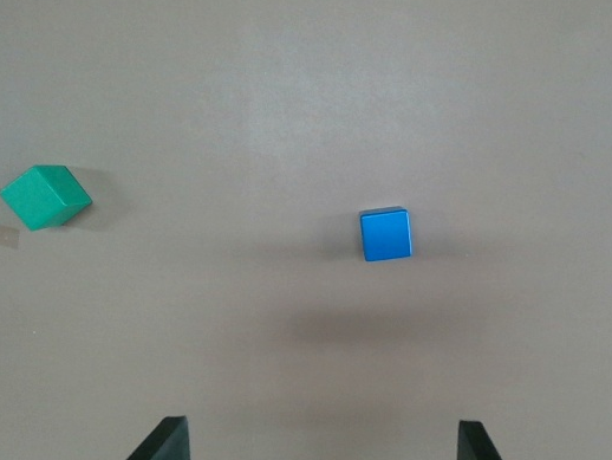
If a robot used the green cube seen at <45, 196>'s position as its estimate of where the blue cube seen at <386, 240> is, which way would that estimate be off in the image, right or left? left
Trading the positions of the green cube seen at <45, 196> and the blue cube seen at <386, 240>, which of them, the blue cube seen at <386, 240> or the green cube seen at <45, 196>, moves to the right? the green cube
